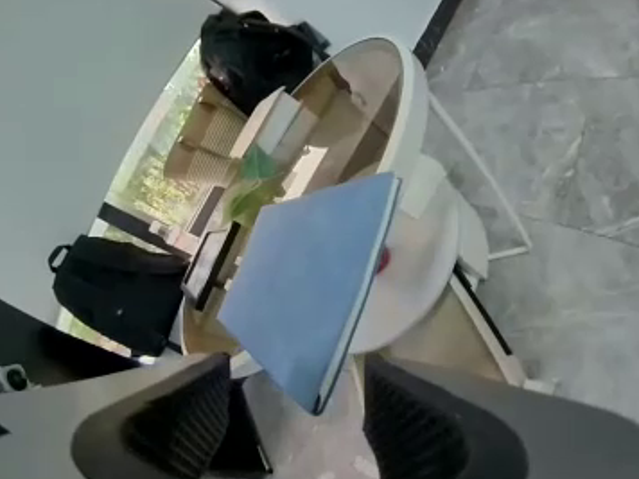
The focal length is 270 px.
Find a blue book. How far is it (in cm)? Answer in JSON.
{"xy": [293, 305], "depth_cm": 16.1}
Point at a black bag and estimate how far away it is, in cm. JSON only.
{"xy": [117, 287], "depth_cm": 82.0}
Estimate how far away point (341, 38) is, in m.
0.87
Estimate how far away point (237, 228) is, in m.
0.45
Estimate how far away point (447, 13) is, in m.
1.01
